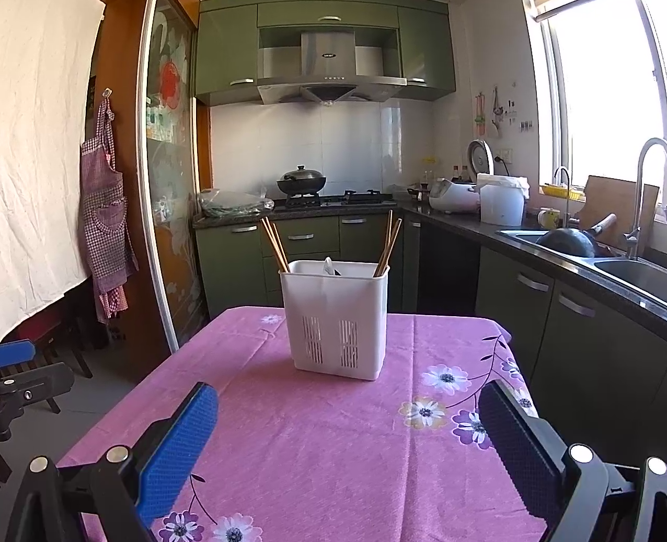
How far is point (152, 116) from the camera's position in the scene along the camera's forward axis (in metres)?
1.255

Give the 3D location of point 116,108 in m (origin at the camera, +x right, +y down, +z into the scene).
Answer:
(-0.991, -0.769, 1.092)

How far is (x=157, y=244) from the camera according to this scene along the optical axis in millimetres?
1341

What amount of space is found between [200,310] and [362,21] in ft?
7.211

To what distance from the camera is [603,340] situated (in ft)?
1.713

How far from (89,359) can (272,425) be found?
7.287 feet

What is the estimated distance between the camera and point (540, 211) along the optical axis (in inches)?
47.02

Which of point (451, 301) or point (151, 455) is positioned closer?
point (151, 455)

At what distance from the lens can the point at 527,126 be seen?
1386mm

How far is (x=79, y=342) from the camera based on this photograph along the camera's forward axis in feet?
6.180

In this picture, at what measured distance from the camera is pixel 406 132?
2334mm

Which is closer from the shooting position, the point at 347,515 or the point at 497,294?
the point at 347,515

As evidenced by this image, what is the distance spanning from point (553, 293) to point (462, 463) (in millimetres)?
638

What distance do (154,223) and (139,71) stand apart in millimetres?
730

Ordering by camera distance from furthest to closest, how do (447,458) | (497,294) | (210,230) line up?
(210,230) > (497,294) > (447,458)

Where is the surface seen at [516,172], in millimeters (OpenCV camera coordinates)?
(1018, -579, 1550)

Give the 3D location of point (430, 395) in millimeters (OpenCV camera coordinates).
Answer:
(133, 168, 401)

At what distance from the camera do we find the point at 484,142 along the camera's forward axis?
1.470 metres

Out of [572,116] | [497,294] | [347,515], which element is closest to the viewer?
[347,515]

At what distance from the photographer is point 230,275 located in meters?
1.935

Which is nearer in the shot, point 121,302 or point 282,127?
point 121,302

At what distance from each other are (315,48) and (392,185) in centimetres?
120.3

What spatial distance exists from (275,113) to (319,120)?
33.2 cm
